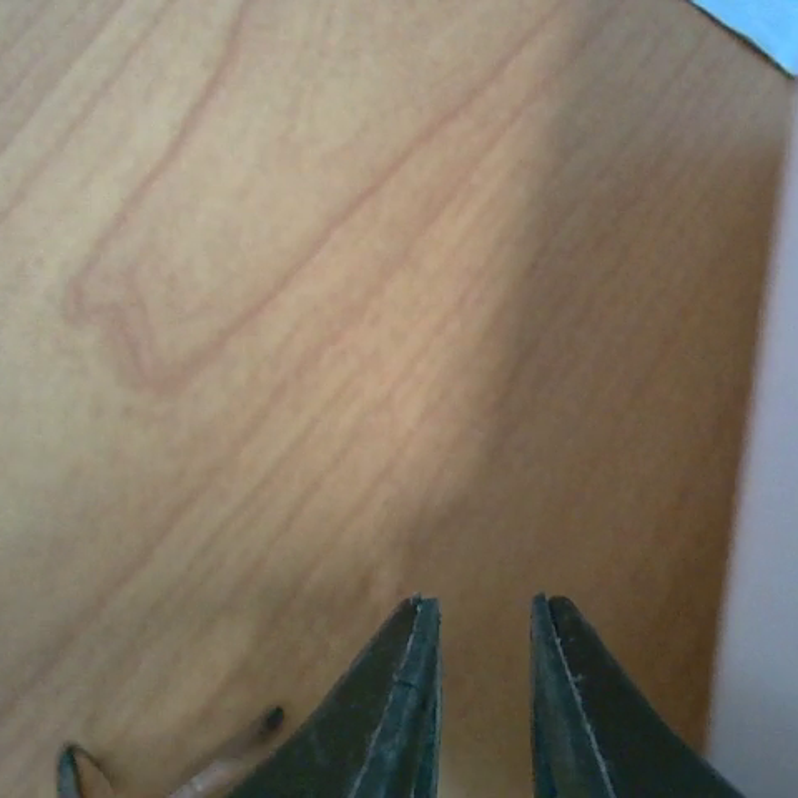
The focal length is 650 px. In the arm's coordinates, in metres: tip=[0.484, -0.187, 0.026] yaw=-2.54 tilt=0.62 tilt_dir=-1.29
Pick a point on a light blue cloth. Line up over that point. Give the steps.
Light blue cloth: pixel (775, 25)
Where the gripper would land: (469, 623)
Offset right in the picture ≈ 0.065 m
Offset up in the picture ≈ 0.118 m
Picture right, in the arm's axes = (cos(yaw), sin(yaw)) = (cos(-2.54), sin(-2.54)) = (-0.824, -0.566)
Picture up, in the arm's axes = (-sin(yaw), cos(yaw)) = (0.566, -0.824)
Move = offset right × picture right + offset up × picture up = 0.065 × (-0.824, -0.566) + 0.118 × (0.566, -0.824) = (0.013, -0.134) m
Target = tip + move = (0.484, -0.187) + (0.013, -0.134) = (0.497, -0.321) m
Distance to move = √(0.013² + (-0.134)²) = 0.135 m
Lined up before moving (within 0.02 m)? 0.135 ≥ 0.02, so no
